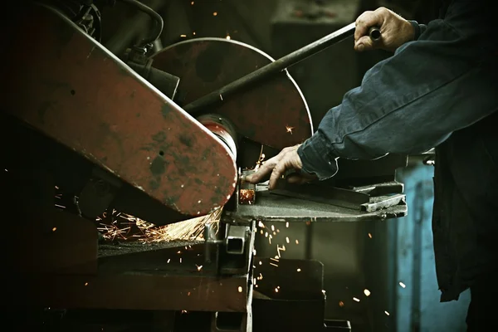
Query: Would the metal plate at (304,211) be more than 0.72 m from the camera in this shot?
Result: yes
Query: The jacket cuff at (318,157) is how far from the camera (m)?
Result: 1.742
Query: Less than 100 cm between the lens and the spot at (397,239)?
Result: no
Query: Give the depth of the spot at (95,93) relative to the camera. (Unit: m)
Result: 1.531
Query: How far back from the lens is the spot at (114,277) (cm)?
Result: 166.3
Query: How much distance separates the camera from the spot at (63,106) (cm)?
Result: 152.3
